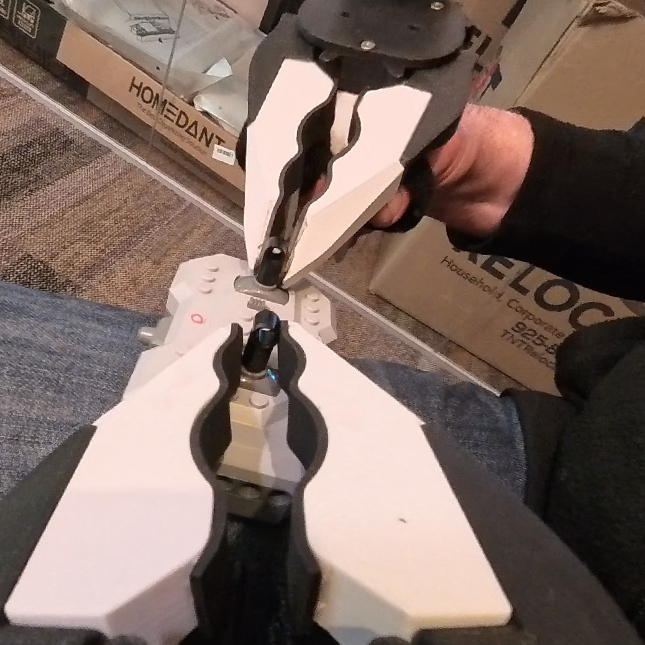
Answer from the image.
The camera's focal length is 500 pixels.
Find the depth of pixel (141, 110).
52.1 in

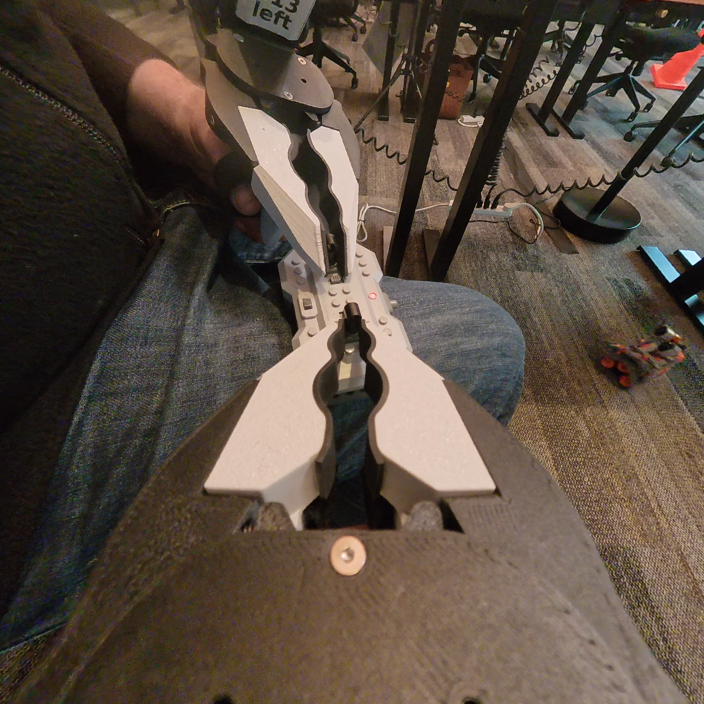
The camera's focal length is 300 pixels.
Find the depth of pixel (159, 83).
7.9 in

